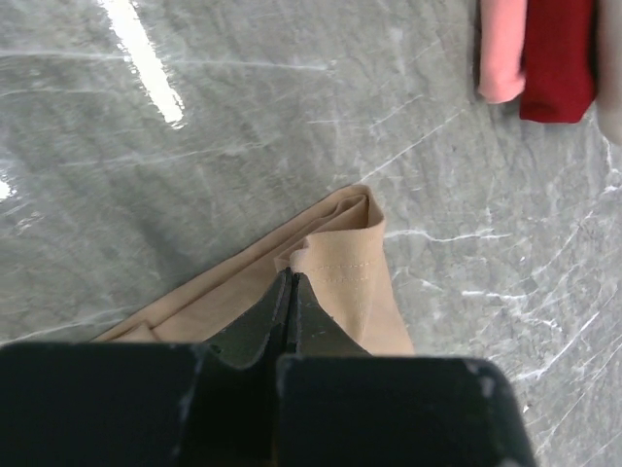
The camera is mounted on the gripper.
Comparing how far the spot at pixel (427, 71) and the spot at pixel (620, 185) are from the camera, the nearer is the spot at pixel (427, 71).
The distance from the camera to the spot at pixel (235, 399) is 49 mm.
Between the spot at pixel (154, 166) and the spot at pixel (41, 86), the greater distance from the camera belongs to the spot at pixel (154, 166).
